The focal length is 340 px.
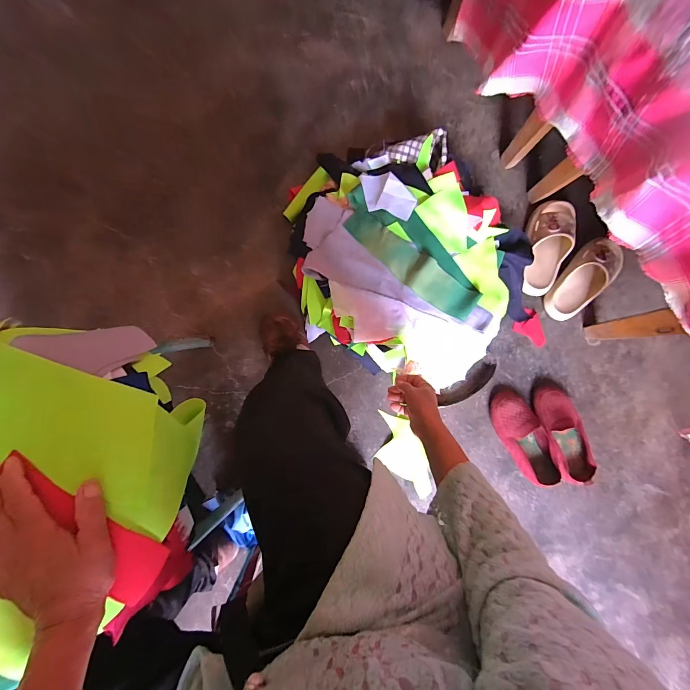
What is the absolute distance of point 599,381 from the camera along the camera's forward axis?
0.789 metres

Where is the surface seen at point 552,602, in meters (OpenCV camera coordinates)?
(0.158, 0.197, 0.258)

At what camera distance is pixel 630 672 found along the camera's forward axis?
0.198m

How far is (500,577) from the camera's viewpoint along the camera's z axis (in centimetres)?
31.1

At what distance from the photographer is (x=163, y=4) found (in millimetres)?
806

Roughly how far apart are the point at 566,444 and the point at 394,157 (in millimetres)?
741

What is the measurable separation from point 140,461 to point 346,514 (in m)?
0.222

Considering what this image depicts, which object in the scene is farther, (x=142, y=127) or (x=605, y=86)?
(x=142, y=127)

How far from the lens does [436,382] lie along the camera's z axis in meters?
0.741

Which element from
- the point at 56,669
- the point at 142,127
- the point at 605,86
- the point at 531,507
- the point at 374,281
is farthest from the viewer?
the point at 142,127

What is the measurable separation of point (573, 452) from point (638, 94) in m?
0.665

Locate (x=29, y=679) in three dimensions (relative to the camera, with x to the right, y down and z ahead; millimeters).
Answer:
(-248, 262, 265)

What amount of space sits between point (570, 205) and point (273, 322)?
72.1cm

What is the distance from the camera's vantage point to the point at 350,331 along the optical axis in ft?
2.264

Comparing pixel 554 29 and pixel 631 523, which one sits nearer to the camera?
pixel 554 29

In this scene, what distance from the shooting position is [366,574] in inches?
12.68

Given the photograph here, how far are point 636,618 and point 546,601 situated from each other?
0.816 meters

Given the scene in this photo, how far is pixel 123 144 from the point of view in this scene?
85.8 centimetres

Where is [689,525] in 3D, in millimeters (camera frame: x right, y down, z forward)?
(784, 412, 771)

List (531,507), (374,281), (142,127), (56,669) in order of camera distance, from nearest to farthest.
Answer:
1. (56,669)
2. (374,281)
3. (531,507)
4. (142,127)

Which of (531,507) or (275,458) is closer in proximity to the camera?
(275,458)

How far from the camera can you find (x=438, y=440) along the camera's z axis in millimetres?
497

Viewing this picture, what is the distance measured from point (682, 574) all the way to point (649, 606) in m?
0.102
